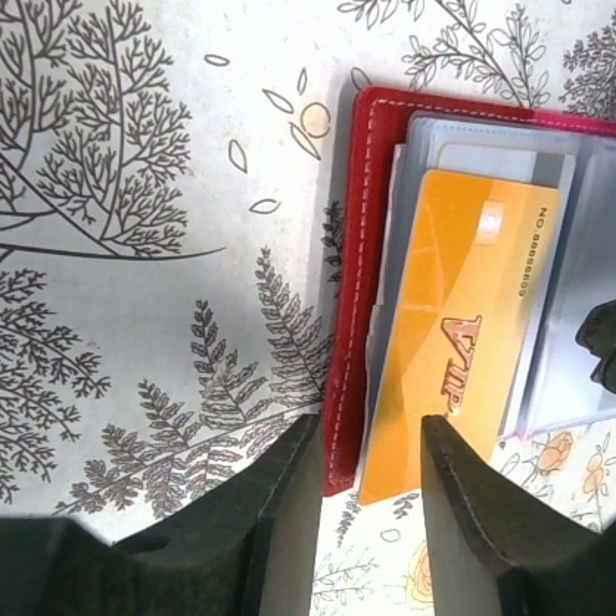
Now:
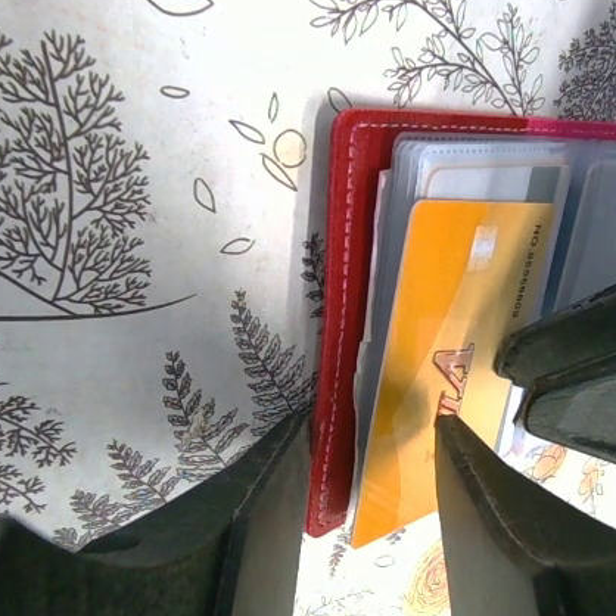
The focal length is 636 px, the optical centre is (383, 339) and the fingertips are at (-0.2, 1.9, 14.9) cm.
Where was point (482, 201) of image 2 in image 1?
[490, 177]
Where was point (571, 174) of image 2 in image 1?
[574, 163]
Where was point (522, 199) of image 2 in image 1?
[527, 181]
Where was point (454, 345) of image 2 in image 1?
[462, 315]
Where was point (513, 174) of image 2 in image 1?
[519, 157]
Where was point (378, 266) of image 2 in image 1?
[391, 233]
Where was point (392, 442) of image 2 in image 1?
[400, 405]
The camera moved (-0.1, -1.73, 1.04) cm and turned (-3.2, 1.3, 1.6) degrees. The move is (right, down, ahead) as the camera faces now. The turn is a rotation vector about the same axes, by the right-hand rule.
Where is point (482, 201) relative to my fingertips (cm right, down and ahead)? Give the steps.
Same point in image 1: (490, 177)
Lens distortion: small
Without the rotation = (490, 177) rotated by (3.2, -1.3, -1.6) degrees = (472, 136)
Disparity in y = 136 - 201 = -65 px
Pixels from centre = 136 - 339 = -203 px
Depth = (focal length × move down - pixels from centre × move ahead) / disparity = (636 × (-1.73) - (-203) × 1.04) / (-65) = (-1100.28 - (-211.12)) / (-65) = -889.16 / (-65) = 13.7 cm
Right of the camera = (x - centre x) × depth / focal length = (482 - 383) × 13.7 / 636 = 2.1 cm
Down from the camera = (y - centre y) × depth / focal length = (201 - 339) × 13.7 / 636 = -3.0 cm
Offset = (right, down, depth) - fingertips = (2.1, -3.0, 13.7) - (-0.2, 1.9, 14.9) = (2.3, -4.9, -1.2) cm
Would the fingertips close on that exact spot? no
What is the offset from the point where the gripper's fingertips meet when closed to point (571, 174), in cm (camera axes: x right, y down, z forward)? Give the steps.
Same point in image 1: (574, 163)
Lens distortion: small
Without the rotation = (574, 163) rotated by (3.2, -1.3, -1.6) degrees = (556, 120)
Disparity in y = 120 - 174 = -54 px
Pixels from centre = 120 - 339 = -219 px
Depth = (focal length × move down - pixels from centre × move ahead) / disparity = (636 × (-1.73) - (-219) × 1.04) / (-54) = (-1100.28 - (-227.76)) / (-54) = -872.52 / (-54) = 16.2 cm
Right of the camera = (x - centre x) × depth / focal length = (571 - 383) × 16.2 / 636 = 4.8 cm
Down from the camera = (y - centre y) × depth / focal length = (174 - 339) × 16.2 / 636 = -4.2 cm
Offset = (right, down, depth) - fingertips = (4.8, -4.2, 16.2) - (-0.2, 1.9, 14.9) = (5.0, -6.1, 1.3) cm
Would the fingertips close on that exact spot? no
